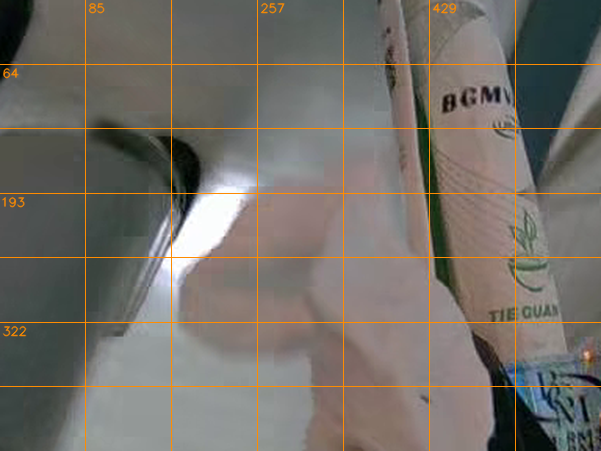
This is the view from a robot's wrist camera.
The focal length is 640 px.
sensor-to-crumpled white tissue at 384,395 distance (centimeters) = 6.6
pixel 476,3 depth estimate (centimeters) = 14.8
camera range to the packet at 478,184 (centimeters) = 12.6
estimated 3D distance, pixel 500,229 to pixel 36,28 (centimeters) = 60.7
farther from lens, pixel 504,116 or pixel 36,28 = pixel 36,28
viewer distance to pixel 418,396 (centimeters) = 6.6
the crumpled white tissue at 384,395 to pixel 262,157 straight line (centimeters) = 59.5
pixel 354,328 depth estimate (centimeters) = 6.7
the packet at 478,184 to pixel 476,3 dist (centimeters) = 4.9
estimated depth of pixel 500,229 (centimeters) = 12.1
